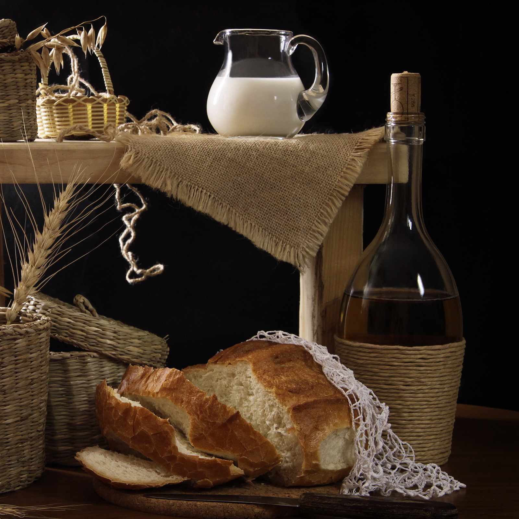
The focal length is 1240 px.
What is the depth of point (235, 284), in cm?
139.3
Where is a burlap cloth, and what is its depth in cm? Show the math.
Position in the image: (257, 183)
Edge pixels: (123, 163), (347, 193)
Size in the image = √((347 - 123)² + (193 - 163)²) = 226 px
True size ≈ 20.1 cm
Distance from the camera = focal length · true size / size in the image = 1240 · 20.1 / 226 = 110.3 cm
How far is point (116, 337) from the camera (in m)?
1.091
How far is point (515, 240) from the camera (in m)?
1.334
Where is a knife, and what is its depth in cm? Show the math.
Position in the image: (336, 505)
Edge pixels: (144, 495), (456, 512)
Size in the image = √((456 - 144)² + (512 - 495)²) = 312 px
True size ≈ 23.5 cm
Distance from the camera = focal length · true size / size in the image = 1240 · 23.5 / 312 = 93.4 cm
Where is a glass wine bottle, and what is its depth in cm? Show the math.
Position in the image: (403, 249)
Edge pixels: (400, 344), (408, 72)
Size in the image = √((408 - 400)² + (344 - 72)²) = 272 px
True size ≈ 23.3 cm
Distance from the camera = focal length · true size / size in the image = 1240 · 23.3 / 272 = 106.2 cm
